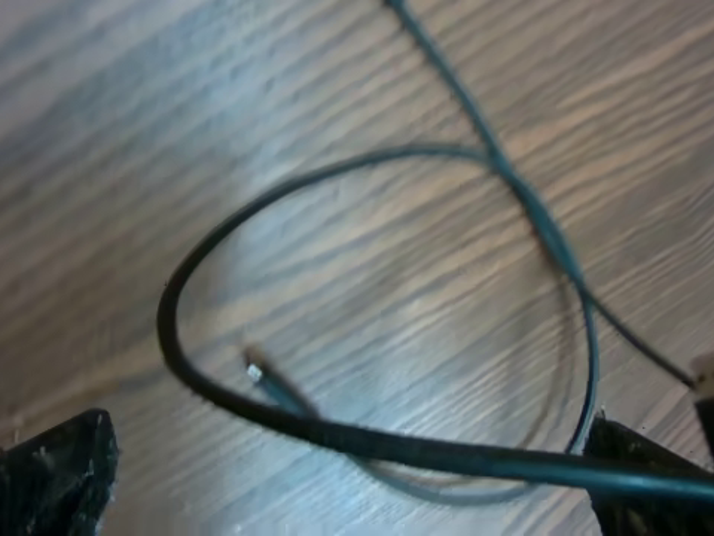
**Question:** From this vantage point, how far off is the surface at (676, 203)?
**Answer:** 23.7 cm

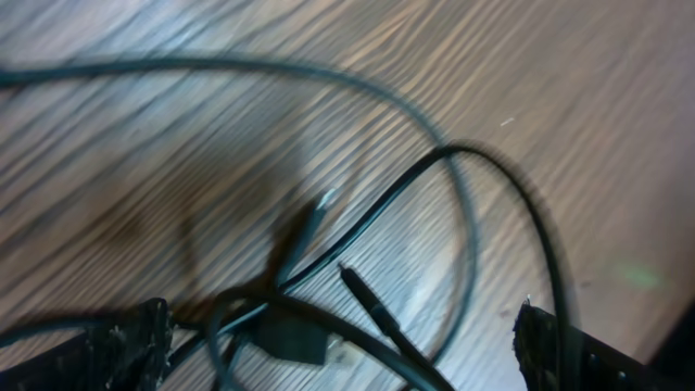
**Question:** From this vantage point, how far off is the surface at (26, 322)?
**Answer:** 11.5 cm

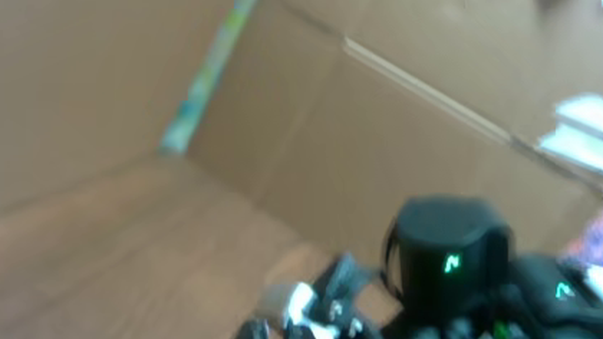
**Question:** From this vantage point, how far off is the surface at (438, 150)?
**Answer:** 97.3 cm

